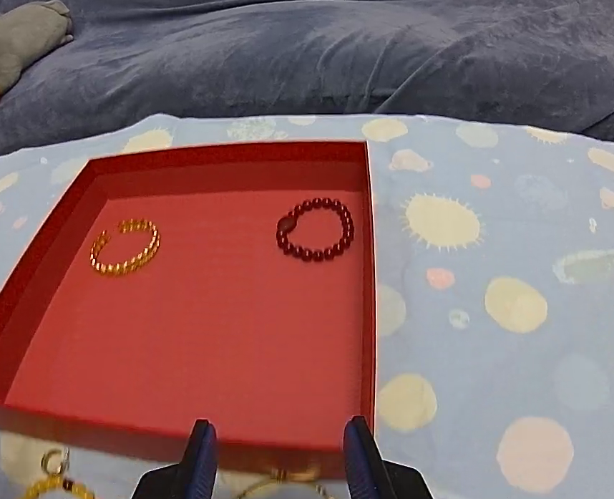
What distance is the surface at [451, 61] from the camera at (millimeters)? A rough figure will do.
Answer:
The camera is 806 mm from the surface at [451, 61].
Which is nearer to the camera, would you say: the surface at [484, 163] or the surface at [390, 336]?
Answer:
The surface at [390, 336], it seems.
The surface at [413, 352] further away than the surface at [18, 34]? Answer yes or no.
Answer:
No.
What's the range from the camera to the surface at [94, 367] (millimeters)? A rough figure will do.
Answer:
Looks like 257 mm.
If I drew a straight line from the surface at [413, 352] to the surface at [94, 367], how long would it be (millimeters)? A rough figure will do.
Answer:
Just about 203 mm.
Give the 3D distance separating the surface at [484, 163] and the surface at [592, 298]. In millimeters, please. A rough figure will do.
Answer:
About 173 mm.
How far back from the lens is the surface at [592, 298] (millimeters)? A rough figure will do.
Answer:
About 277 mm.
